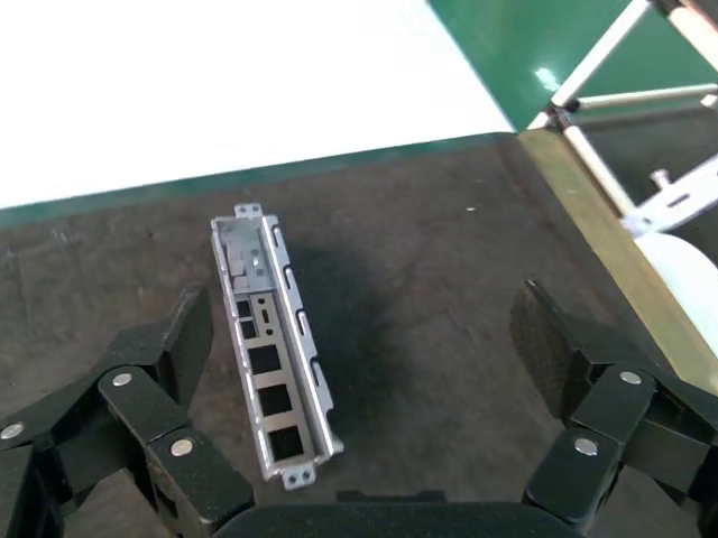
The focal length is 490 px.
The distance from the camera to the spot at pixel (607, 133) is one thousand one hundred eighty-six millimetres.
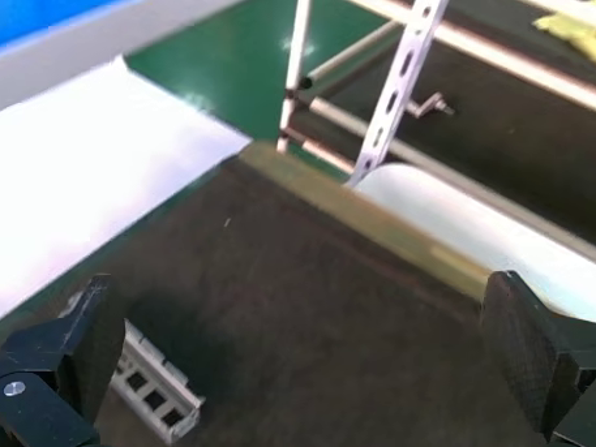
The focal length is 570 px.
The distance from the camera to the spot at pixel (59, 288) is four hundred fifty-eight millimetres.
